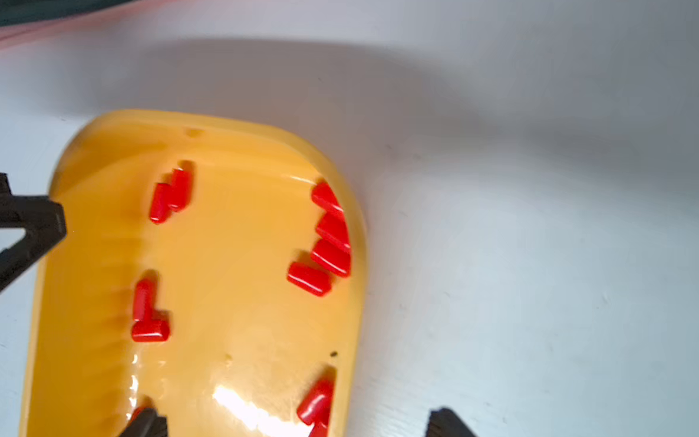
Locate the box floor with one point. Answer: <233, 281>
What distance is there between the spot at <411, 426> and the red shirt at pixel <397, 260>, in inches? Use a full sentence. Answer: I can't tell, because I don't see any red shirt.
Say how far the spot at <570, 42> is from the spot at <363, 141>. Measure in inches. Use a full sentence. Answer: The distance separating the spot at <570, 42> and the spot at <363, 141> is roughly 3.9 inches.
